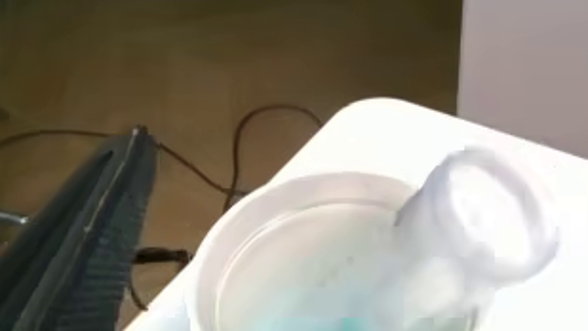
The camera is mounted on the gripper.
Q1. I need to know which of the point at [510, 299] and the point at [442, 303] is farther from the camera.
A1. That's the point at [510, 299].

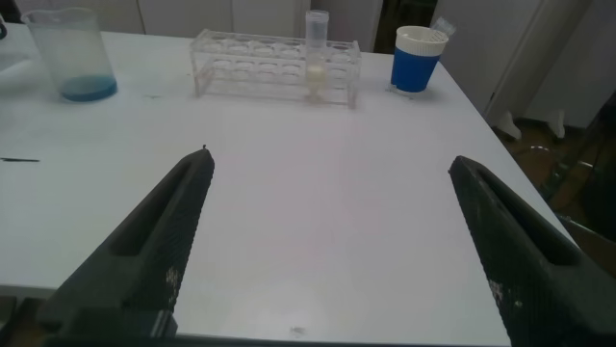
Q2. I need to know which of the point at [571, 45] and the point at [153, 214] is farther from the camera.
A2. That's the point at [571, 45].

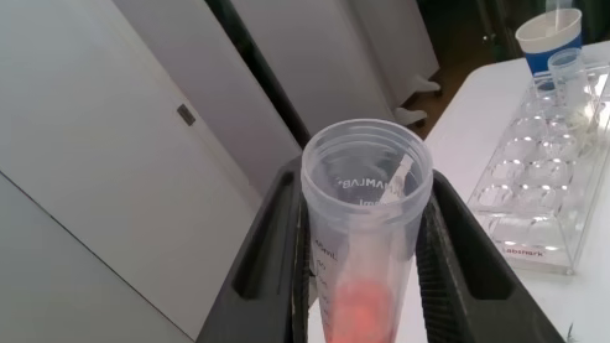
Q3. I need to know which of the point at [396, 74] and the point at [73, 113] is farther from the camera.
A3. That's the point at [396, 74].

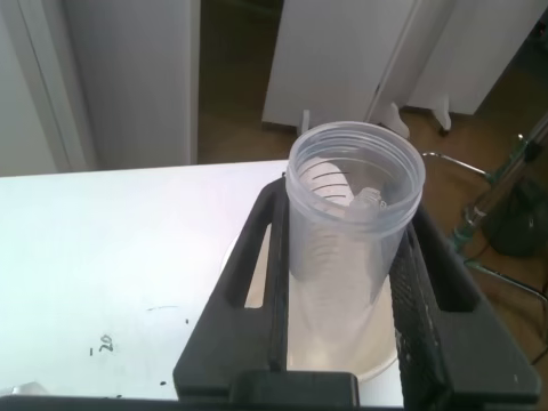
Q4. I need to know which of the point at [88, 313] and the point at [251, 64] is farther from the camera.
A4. That's the point at [251, 64].

